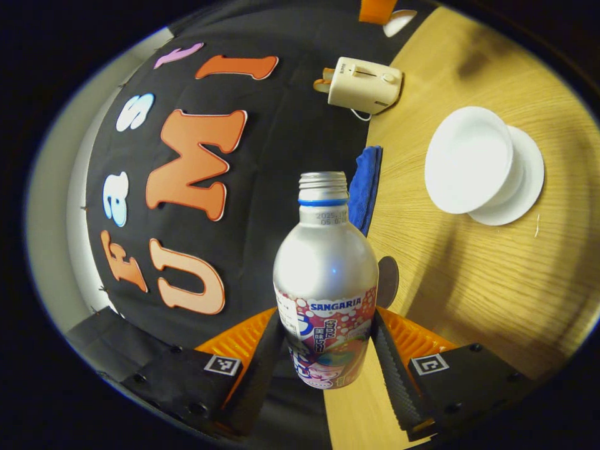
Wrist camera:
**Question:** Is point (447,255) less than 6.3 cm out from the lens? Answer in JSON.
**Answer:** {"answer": false}

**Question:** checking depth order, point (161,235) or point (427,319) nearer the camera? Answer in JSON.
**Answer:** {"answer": "point (427,319)"}

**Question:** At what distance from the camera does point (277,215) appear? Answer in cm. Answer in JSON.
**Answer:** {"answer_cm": 54.8}

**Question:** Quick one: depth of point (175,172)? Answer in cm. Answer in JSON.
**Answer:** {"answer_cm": 52.0}

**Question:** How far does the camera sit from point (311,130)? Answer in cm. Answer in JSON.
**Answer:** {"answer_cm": 54.2}

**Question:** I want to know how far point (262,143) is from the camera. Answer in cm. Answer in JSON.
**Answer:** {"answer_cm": 52.6}

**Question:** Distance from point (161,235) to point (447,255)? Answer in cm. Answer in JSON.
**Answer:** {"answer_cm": 73.5}

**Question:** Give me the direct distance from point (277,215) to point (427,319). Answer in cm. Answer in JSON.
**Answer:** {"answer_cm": 46.5}

